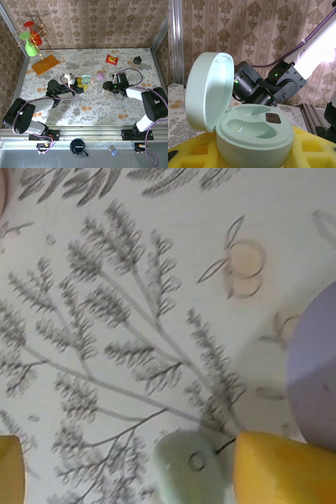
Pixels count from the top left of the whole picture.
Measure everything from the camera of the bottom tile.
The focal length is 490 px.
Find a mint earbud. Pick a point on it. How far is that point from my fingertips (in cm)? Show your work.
Where the fingertips would meet: at (129, 458), depth ~ 9.3 cm
Mint earbud: at (188, 477), depth ~ 11.2 cm
Forward = object depth - fingertip depth = 11.2 - 9.3 = 1.9 cm
Right of the fingertips ~ 1.4 cm
Down from the fingertips ~ 1.1 cm
Straight-line distance = sqrt(forward**2 + right**2 + down**2) = sqrt(1.9**2 + 1.4**2 + 1.1**2) = 2.6 cm
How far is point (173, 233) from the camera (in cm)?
13.0
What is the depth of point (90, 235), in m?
0.149
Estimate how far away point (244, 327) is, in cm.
11.7
